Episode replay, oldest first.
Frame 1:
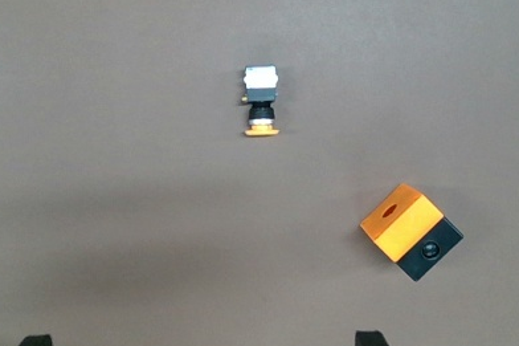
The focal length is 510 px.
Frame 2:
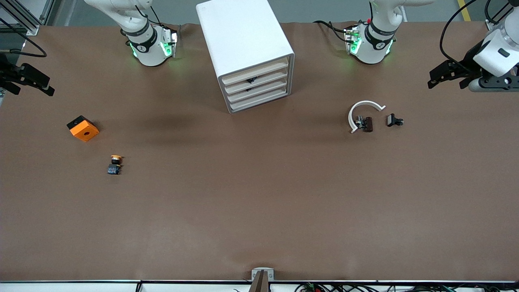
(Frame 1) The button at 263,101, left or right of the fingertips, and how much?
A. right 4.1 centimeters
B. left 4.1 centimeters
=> A
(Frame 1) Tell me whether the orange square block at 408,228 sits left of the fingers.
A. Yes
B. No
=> B
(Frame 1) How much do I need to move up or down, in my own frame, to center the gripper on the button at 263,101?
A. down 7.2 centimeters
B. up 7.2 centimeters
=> B
